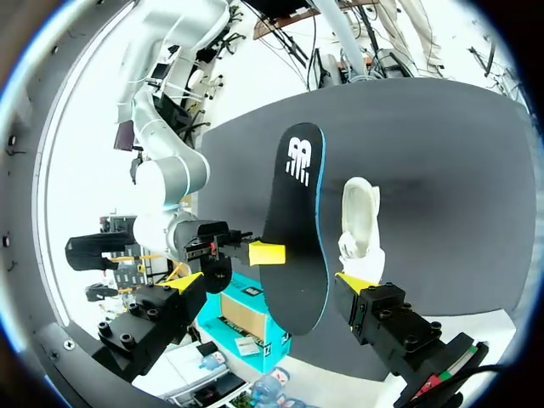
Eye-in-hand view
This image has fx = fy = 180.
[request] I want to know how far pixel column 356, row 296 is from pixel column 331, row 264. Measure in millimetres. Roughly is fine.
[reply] 437
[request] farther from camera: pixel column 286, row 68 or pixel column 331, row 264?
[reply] pixel column 286, row 68
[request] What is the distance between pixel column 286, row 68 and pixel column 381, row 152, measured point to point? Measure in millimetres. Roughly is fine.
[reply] 1725
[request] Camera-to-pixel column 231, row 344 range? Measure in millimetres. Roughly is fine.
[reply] 560
